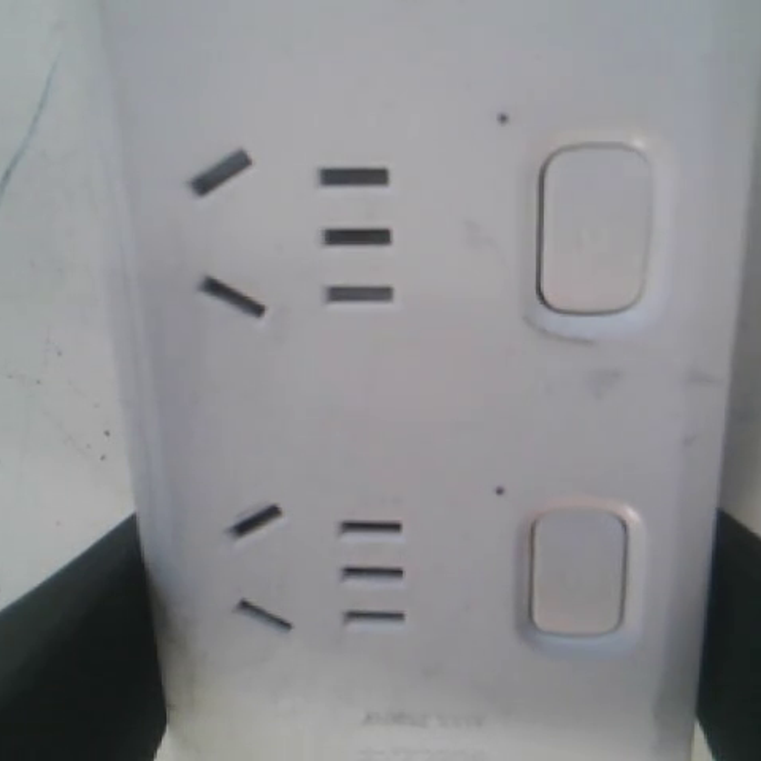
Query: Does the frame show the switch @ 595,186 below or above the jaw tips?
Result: above
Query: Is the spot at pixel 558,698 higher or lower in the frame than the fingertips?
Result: lower
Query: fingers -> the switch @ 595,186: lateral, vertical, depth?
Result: right: 1.3 centimeters, up: 6.2 centimeters, back: 3.7 centimeters
